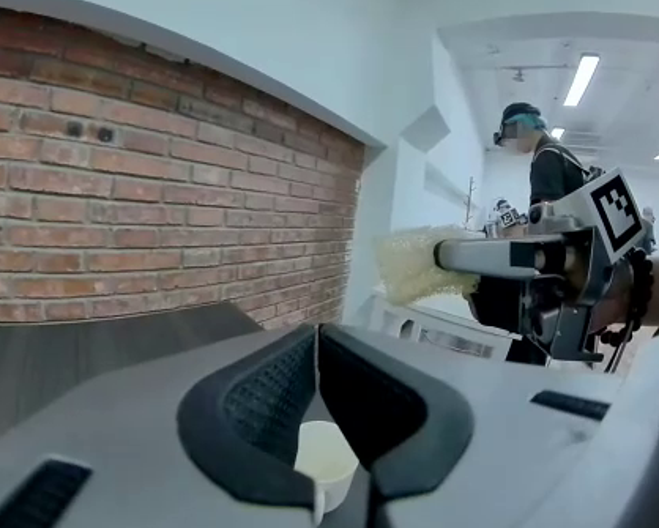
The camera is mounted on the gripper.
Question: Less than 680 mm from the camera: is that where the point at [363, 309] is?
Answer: no

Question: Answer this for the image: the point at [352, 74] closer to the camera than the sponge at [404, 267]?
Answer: no

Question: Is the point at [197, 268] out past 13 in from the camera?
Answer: yes

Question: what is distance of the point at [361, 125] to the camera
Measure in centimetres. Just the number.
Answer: 87.7

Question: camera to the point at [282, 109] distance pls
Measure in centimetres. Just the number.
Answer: 72.3

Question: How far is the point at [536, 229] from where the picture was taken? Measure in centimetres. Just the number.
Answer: 20.1

